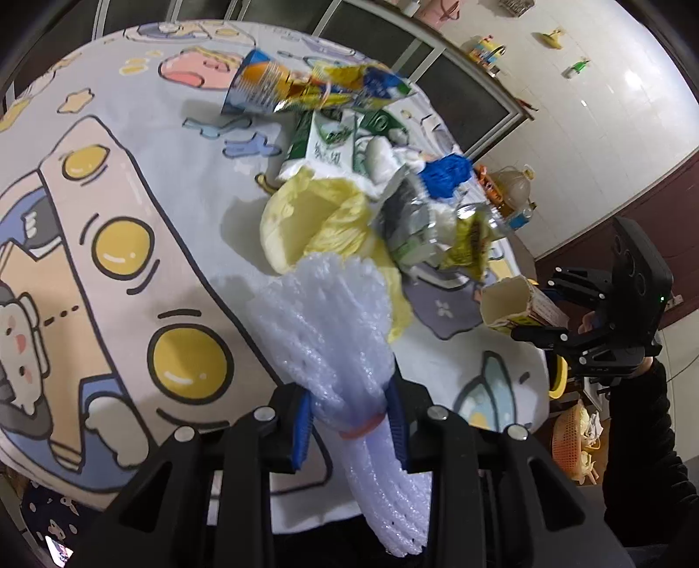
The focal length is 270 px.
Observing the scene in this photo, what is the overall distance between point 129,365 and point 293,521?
126 mm

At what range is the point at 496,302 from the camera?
0.659 feet

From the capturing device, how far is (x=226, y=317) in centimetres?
13.9

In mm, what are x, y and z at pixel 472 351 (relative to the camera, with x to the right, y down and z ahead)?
(113, 50, 225)

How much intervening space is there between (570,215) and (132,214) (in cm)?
241.6

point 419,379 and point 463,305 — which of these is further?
point 463,305

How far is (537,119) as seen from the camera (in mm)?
1147

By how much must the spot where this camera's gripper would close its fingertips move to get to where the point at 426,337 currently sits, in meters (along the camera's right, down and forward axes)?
(0.061, -0.003, 0.073)

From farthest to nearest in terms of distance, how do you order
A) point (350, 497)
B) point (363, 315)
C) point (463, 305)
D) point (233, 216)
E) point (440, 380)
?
point (463, 305)
point (440, 380)
point (233, 216)
point (350, 497)
point (363, 315)

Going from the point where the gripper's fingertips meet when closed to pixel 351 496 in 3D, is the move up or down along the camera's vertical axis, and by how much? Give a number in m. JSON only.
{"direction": "down", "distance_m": 0.086}

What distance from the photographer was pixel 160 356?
11.3 cm

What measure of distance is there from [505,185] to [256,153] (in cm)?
184.7

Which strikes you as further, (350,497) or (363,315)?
(350,497)

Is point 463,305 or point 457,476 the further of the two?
point 463,305

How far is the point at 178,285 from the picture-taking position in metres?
0.13

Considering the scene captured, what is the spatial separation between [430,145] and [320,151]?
26.8 centimetres

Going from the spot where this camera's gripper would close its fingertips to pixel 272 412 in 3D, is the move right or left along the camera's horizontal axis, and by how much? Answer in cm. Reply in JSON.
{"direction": "left", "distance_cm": 2.5}

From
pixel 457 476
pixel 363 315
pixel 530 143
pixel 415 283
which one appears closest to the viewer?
pixel 457 476

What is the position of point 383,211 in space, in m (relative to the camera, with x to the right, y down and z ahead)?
(0.022, -0.056, 0.169)

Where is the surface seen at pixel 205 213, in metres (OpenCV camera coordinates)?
(-0.097, -0.056, 0.156)

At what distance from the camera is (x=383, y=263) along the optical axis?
19.0 centimetres

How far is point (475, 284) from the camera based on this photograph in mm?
280

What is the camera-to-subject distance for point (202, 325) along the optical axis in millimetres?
131

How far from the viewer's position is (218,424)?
0.11m

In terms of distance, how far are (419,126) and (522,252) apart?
1935 millimetres

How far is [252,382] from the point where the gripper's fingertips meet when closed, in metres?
0.05

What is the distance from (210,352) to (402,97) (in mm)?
244
